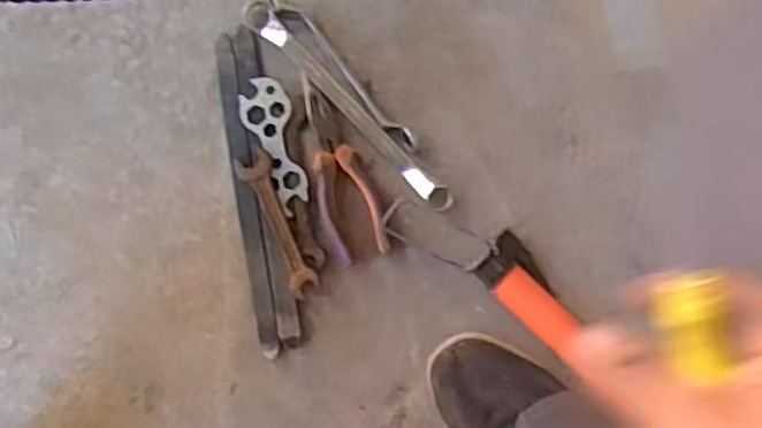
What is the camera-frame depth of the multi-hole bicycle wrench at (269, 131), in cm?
71.1
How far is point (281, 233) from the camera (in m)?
0.707
